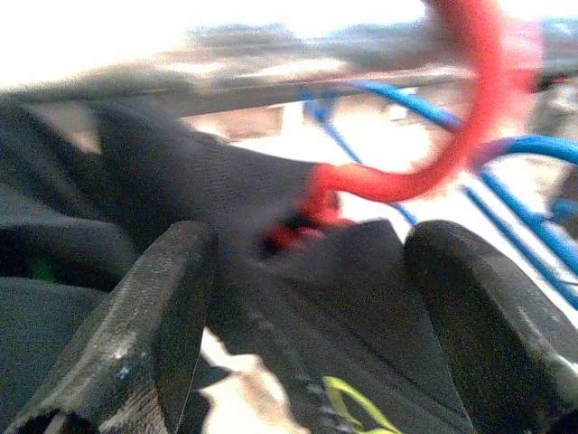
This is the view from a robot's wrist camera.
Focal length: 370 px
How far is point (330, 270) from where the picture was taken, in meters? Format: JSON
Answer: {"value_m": 0.104}
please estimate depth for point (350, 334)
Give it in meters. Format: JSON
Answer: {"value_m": 0.108}
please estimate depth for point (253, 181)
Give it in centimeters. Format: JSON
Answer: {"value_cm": 10.8}
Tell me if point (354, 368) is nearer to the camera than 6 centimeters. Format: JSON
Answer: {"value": false}
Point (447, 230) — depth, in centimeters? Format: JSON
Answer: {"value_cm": 8.9}
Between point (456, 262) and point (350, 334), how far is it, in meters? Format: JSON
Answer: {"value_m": 0.043}
